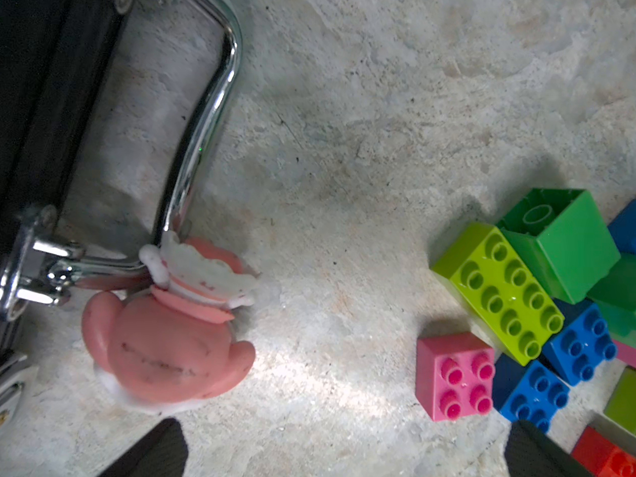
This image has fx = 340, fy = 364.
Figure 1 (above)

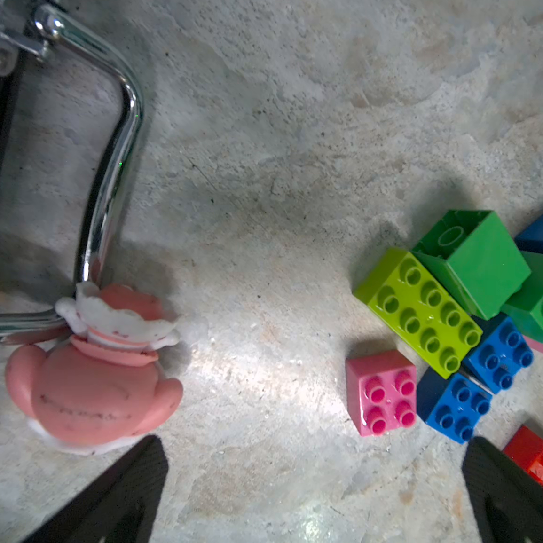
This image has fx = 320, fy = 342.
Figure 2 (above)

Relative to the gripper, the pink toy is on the right.
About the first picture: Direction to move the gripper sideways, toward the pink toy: right.
